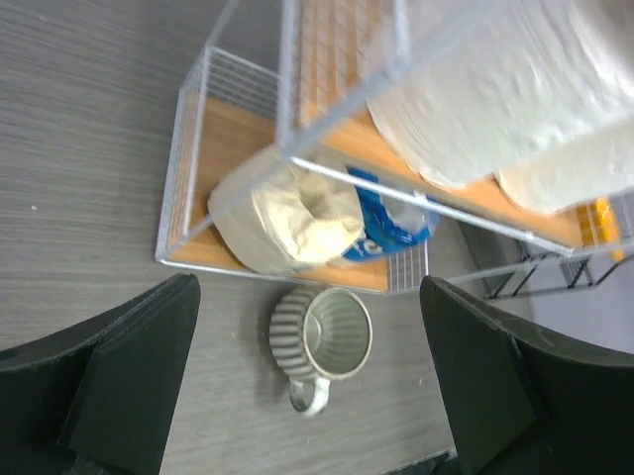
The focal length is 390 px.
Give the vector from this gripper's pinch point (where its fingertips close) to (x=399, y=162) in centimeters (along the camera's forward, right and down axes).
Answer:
(6.4, 4.8, -6.0)

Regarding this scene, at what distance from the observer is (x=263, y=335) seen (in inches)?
16.25

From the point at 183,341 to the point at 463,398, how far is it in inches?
3.60

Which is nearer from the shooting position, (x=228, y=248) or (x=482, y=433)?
(x=482, y=433)

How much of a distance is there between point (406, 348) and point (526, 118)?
407 millimetres

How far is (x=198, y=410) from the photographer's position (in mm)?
359

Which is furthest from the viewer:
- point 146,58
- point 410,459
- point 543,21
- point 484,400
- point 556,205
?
point 410,459

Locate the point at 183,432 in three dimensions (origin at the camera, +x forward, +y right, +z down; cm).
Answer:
(34.7, -12.1, 17.4)

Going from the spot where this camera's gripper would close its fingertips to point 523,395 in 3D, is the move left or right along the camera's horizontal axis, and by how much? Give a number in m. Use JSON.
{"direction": "right", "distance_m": 0.045}

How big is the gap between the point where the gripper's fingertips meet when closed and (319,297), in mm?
229

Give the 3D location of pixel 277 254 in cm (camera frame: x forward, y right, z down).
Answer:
(32.3, -3.3, 1.3)

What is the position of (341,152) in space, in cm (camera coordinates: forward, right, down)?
(19.1, 1.1, -4.3)

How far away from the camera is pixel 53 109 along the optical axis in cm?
35.3

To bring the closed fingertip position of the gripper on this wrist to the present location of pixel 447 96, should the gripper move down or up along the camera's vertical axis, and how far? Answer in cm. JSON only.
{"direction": "up", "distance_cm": 8.3}

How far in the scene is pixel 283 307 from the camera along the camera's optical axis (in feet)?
1.28

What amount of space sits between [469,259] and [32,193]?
59.7 cm

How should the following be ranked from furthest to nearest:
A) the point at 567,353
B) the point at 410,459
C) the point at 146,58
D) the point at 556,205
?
the point at 410,459, the point at 146,58, the point at 556,205, the point at 567,353

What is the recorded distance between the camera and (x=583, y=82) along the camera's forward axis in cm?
14.8

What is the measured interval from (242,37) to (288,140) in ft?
1.29

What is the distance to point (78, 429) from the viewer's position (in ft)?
0.25

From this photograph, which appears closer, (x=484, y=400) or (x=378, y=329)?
(x=484, y=400)

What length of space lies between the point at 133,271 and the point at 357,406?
11.46 inches

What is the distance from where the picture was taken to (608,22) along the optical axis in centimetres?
14.0

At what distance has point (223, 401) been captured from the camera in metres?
0.37

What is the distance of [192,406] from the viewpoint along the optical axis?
357 mm

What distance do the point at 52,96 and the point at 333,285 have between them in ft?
1.14

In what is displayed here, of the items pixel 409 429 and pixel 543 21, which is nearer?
pixel 543 21
